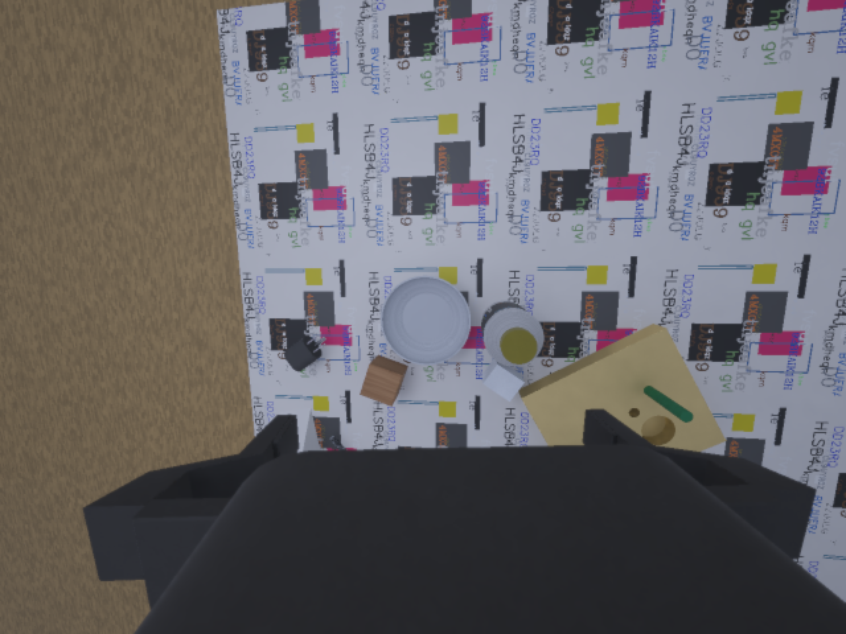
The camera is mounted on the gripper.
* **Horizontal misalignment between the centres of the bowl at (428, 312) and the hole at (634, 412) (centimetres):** 25.0
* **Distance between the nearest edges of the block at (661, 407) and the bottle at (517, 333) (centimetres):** 5.2
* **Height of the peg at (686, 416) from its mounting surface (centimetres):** 6.5
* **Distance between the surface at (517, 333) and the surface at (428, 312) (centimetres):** 14.1
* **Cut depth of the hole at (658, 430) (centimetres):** 1.9
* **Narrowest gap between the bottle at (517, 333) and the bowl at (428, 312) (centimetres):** 1.2
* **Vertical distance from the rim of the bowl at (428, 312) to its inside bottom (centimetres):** 2.2
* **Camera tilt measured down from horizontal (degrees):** 79
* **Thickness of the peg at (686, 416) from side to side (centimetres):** 1.1
